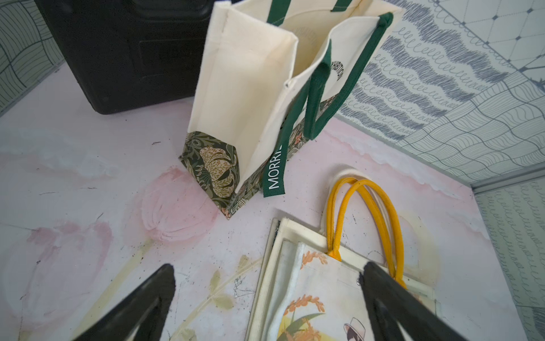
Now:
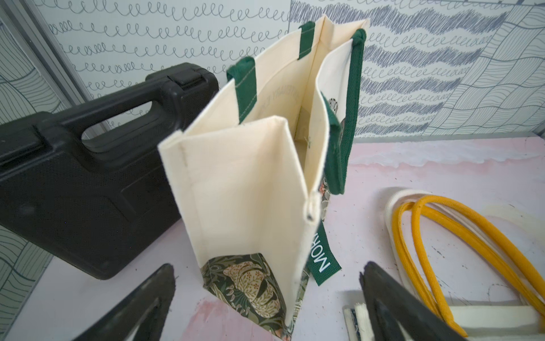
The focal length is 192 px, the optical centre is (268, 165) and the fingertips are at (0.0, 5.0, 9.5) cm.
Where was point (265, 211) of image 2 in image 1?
[253, 108]
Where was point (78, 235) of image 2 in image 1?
[94, 58]
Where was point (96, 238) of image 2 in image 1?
[106, 71]
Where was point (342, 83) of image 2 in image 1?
[355, 55]
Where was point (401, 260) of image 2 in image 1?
[327, 209]
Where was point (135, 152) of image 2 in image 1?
[164, 13]
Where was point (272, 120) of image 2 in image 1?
[289, 35]
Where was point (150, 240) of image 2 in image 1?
[144, 102]
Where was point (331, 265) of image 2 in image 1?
[279, 188]
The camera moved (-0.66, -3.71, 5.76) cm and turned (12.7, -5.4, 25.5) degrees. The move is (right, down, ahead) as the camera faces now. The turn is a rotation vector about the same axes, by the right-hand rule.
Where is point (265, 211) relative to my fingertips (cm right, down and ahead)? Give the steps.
Match in image 1: (253, 108)
Lens distortion: small, but non-square pixels can throw off triangulation
Depth by eye ≈ 14.6 cm
Right of the camera ≈ -0.3 cm
Down from the camera ≈ 3.3 cm
Offset = (right, down, depth) - fingertips = (-0.3, 3.3, 14.6) - (0.0, 5.0, 9.5) = (-0.3, -1.7, 5.1) cm
Between the fingers? no
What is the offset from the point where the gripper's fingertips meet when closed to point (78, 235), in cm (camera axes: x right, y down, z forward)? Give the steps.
Match in image 1: (94, 58)
Lens distortion: small, but non-square pixels can throw off triangulation
Depth by eye ≈ 19.1 cm
Right of the camera ≈ -19.0 cm
Down from the camera ≈ 6.5 cm
Offset = (right, down, depth) - fingertips = (-19.0, 6.5, 19.1) - (0.0, 5.0, 9.5) = (-19.0, 1.5, 9.6) cm
Between the fingers? no
